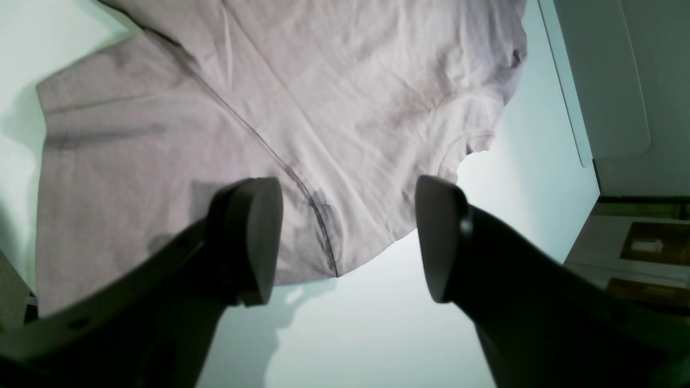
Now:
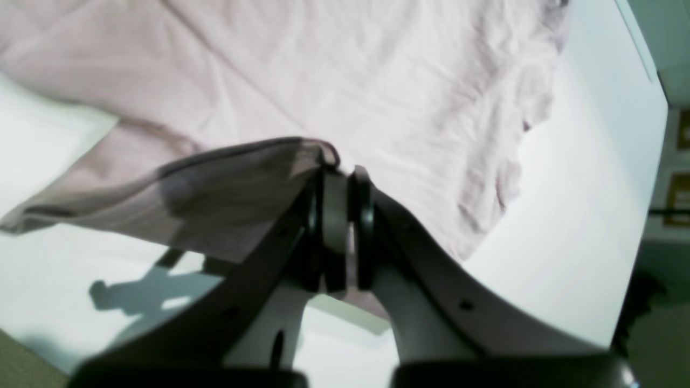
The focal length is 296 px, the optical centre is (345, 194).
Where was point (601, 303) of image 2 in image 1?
hidden
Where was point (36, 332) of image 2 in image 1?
out of view
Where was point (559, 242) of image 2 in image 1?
hidden
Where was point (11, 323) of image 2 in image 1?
out of view
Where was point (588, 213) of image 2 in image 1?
hidden
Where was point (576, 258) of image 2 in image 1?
hidden
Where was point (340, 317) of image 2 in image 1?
hidden
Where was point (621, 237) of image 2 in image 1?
hidden
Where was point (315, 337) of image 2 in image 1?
hidden
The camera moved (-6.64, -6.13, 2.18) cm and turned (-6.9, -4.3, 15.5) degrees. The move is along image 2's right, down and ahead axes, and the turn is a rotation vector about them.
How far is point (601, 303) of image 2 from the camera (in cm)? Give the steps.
Same point in image 1: hidden, so can't triangulate
Depth by eye ≈ 47.5 cm
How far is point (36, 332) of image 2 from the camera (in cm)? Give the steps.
Same point in image 1: out of view, so can't triangulate
Depth by eye ≈ 14.1 cm
